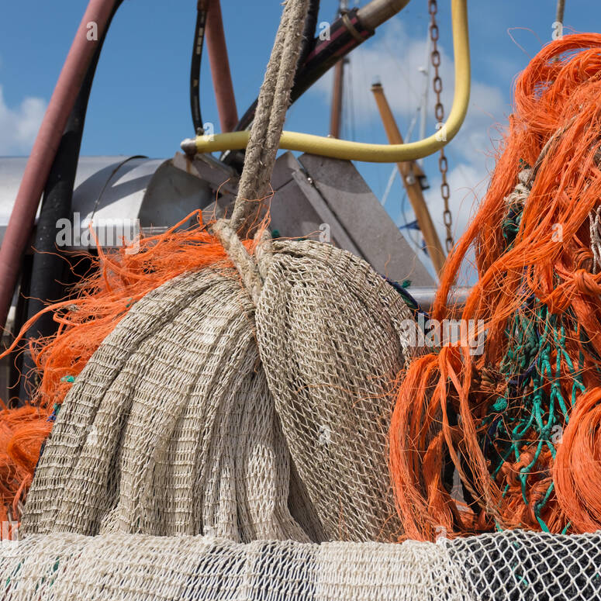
Input: What distance is the orange fishing net at (531, 324) from the camera at in cm? Digits only.
Output: 195
